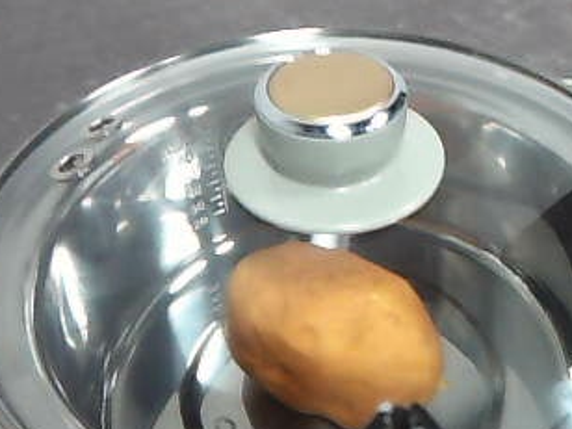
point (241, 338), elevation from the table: 10 cm
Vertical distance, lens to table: 34 cm
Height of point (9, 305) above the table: 13 cm
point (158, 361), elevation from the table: 6 cm
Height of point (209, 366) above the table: 4 cm
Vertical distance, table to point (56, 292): 12 cm
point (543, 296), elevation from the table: 6 cm
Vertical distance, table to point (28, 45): 0 cm
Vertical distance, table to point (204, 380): 4 cm
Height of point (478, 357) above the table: 4 cm
